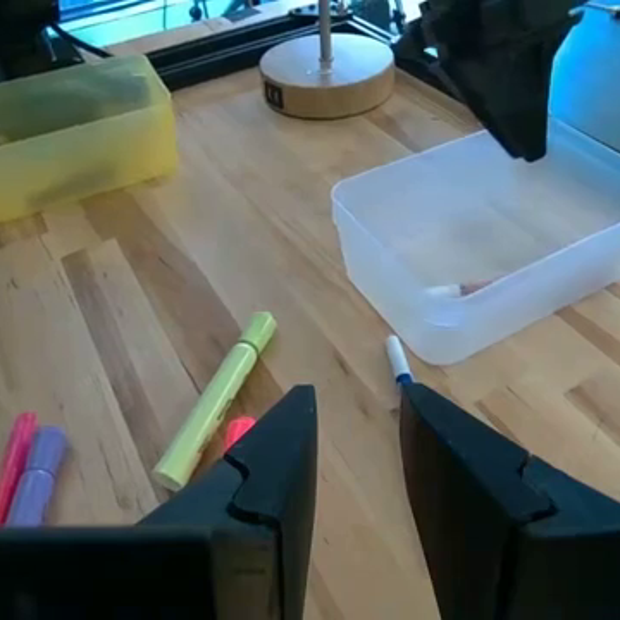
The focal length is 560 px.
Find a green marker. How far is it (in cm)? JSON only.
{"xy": [179, 462], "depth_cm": 28.6}
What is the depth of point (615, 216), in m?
0.371
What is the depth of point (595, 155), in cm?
37.3
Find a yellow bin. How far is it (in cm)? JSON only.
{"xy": [55, 136], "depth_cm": 43.5}
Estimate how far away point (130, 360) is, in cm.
35.4
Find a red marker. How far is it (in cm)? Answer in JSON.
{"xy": [26, 422], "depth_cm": 31.6}
